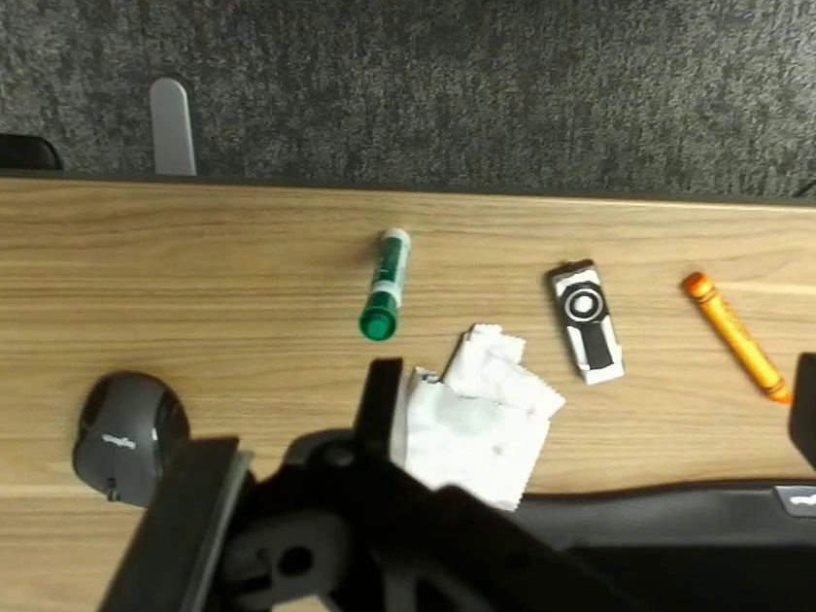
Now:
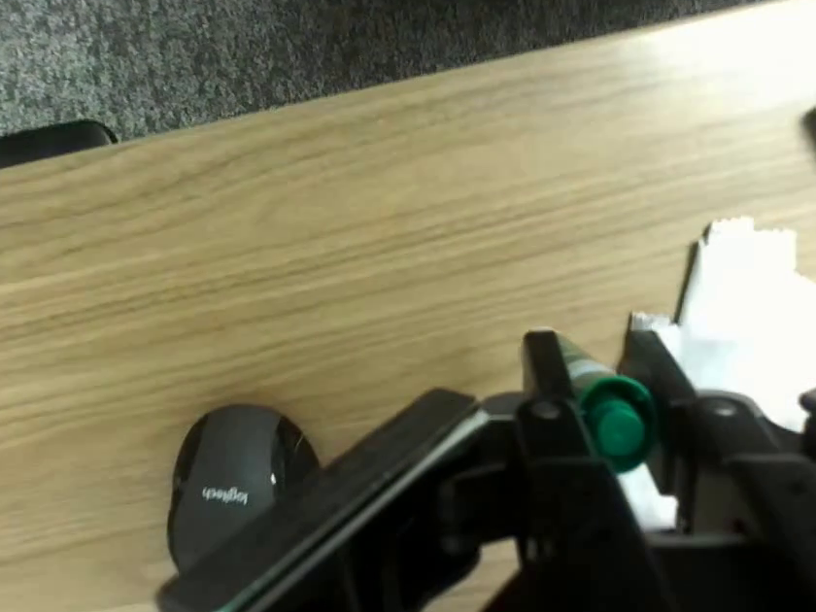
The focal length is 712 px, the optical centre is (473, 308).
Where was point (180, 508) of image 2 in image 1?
[84, 442]
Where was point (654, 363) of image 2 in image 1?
on the gripper
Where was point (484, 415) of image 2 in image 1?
moved
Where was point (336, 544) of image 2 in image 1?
on the gripper
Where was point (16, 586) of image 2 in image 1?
out of view
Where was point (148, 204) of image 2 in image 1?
[82, 229]
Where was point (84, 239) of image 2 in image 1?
[28, 242]
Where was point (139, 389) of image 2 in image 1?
[58, 348]
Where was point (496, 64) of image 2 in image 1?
[353, 196]
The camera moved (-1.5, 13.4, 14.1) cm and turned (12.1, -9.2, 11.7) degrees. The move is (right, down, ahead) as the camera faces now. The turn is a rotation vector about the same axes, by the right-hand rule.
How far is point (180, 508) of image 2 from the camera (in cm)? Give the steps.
In image 1: (84, 442)
Lens distortion: small
Without the rotation = (84, 442) rotated by (-12.1, 9.2, -11.7) degrees = (248, 658)
Parallax in y = 658 − 508 = 150 px
Pixels from centre = 658 − 308 = 350 px
Depth = (focal length × move down − pixels from centre × move ahead) ÷ parallax = (712 × 13.4 − 350 × 14.1) ÷ 150 = (9540.8 − 4935) ÷ 150 = 4605.8 ÷ 150 = 30.7 cm
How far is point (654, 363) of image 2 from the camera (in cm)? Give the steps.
In image 1: it moves with the camera, so can't triangulate
Depth by eye ≈ 15.2 cm
